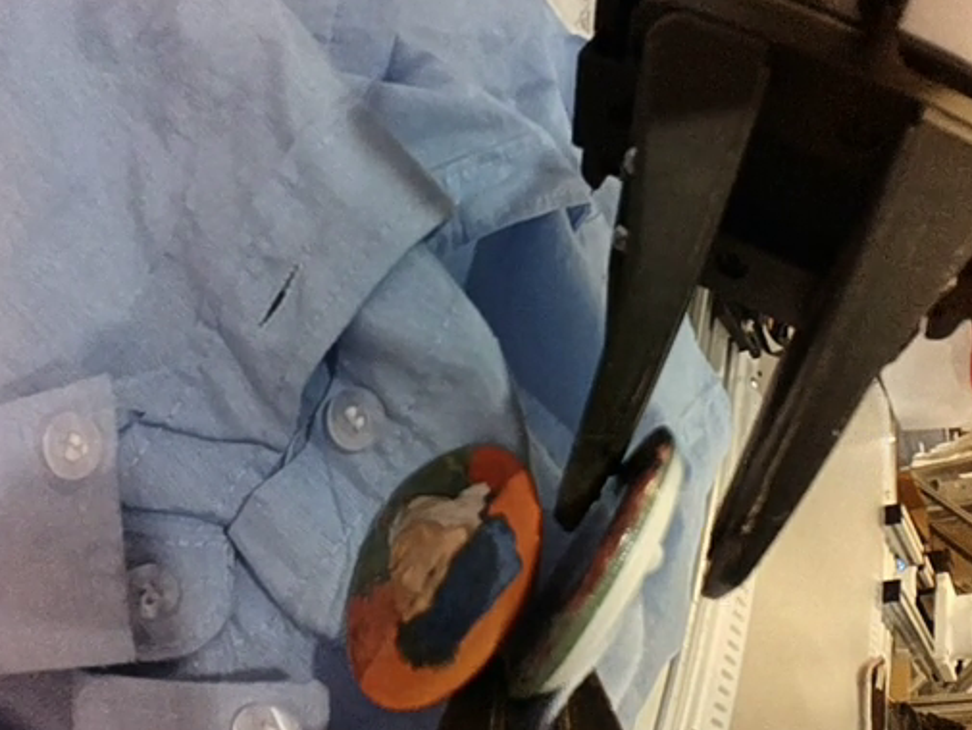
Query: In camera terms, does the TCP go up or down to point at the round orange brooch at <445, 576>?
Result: up
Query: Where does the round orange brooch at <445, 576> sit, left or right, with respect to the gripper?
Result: left
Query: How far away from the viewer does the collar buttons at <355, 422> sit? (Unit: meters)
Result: 0.121
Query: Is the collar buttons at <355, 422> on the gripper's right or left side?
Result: left
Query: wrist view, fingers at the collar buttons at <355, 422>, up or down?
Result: up
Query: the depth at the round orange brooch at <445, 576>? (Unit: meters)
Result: 0.090
